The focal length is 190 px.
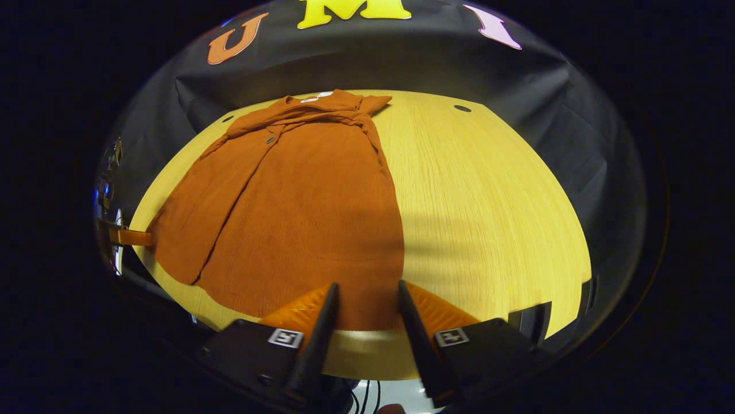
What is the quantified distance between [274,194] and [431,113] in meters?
0.424

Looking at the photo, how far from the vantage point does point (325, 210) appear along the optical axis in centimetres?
20.2

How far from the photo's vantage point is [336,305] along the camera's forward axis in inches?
5.03

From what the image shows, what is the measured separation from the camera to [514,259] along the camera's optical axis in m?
0.158

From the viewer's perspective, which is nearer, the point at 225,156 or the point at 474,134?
the point at 225,156

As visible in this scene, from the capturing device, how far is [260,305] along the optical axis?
0.132m

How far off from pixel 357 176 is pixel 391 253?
122mm

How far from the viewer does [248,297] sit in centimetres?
13.5

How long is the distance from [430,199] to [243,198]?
248 millimetres

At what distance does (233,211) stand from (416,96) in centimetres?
62.3

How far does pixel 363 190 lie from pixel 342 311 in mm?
153

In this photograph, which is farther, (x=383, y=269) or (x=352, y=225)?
(x=352, y=225)

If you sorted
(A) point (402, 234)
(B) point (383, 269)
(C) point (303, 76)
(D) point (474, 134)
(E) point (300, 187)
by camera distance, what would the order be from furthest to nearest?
(C) point (303, 76)
(D) point (474, 134)
(E) point (300, 187)
(A) point (402, 234)
(B) point (383, 269)

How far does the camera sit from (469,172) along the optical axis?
0.249 meters

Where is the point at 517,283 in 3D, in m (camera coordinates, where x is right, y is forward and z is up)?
(0.165, 0.139, -0.090)

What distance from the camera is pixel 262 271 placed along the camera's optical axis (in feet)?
0.507

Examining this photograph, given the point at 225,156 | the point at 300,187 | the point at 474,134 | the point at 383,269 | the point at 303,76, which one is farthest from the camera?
the point at 303,76

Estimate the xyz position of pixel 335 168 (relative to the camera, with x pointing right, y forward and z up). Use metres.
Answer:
(-0.044, 0.247, 0.067)

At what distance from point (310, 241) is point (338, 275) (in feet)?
0.160

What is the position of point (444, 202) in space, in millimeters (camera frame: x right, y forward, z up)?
(94, 214, 12)

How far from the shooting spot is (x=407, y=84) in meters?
0.495

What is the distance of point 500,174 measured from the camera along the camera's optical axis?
24.5cm

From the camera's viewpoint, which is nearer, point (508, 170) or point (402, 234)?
point (402, 234)
